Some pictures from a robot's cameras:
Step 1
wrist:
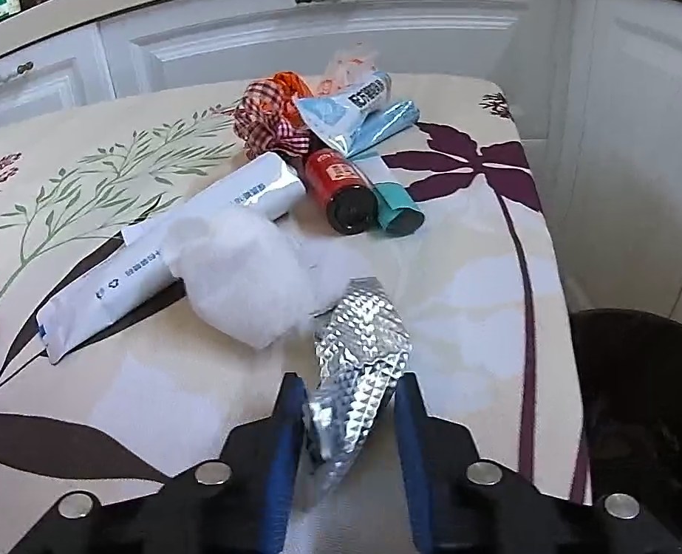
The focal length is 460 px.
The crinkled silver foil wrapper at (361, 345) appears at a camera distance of 5.2in.
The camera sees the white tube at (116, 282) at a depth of 6.5in.
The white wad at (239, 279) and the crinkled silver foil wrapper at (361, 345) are 1.7in apart.
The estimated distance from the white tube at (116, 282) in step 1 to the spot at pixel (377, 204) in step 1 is 4.5in.
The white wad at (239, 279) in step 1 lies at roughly 5.5in from the camera.
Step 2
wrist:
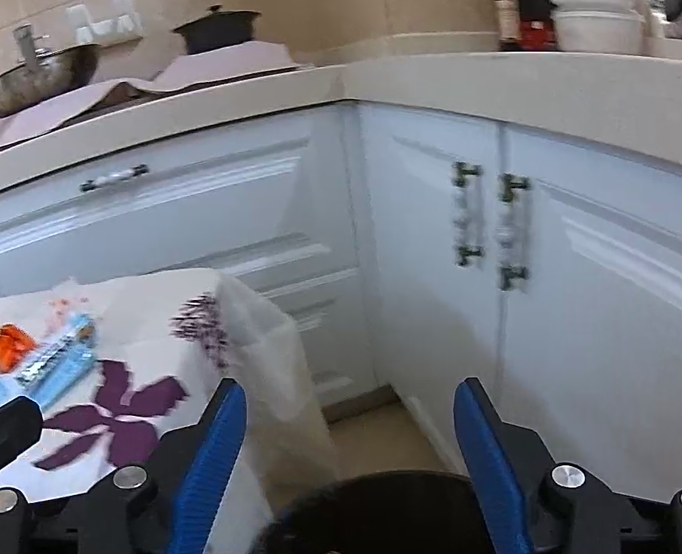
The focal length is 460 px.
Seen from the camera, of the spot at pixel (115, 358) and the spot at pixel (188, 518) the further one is the spot at pixel (115, 358).
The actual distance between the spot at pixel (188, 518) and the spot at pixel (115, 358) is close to 11.5in.
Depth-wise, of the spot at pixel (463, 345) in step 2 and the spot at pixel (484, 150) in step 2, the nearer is the spot at pixel (484, 150) in step 2.
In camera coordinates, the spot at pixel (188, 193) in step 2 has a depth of 28.1in.
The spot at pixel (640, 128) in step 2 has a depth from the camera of 8.8in.
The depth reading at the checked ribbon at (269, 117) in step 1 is 8.7in.
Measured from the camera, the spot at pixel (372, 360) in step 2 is 38.7in away.
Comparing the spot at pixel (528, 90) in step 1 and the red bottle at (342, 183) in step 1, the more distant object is the spot at pixel (528, 90) in step 1.
